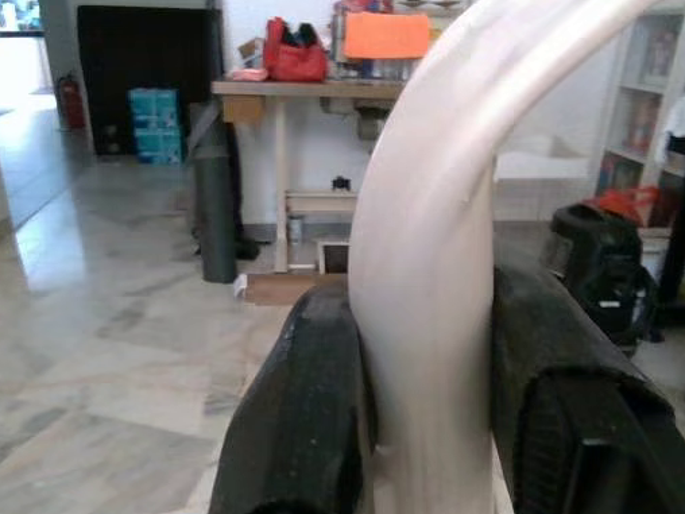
Please report the distance between the lens and point [107, 495]. Answer in inches.
~39.0 in
Please report the distance between the lens and point [96, 404]. Answer in inches.
~48.2 in
Please report the distance between the lens and point [162, 503]. Answer in inches.
~38.6 in
Please report the distance between the lens and point [394, 351]. Answer in inches.
~2.9 in
Please report the distance between the lens and point [398, 358]. Answer in inches.
~2.9 in
Please report the distance between the lens and point [395, 258]. Answer in inches.
~2.7 in
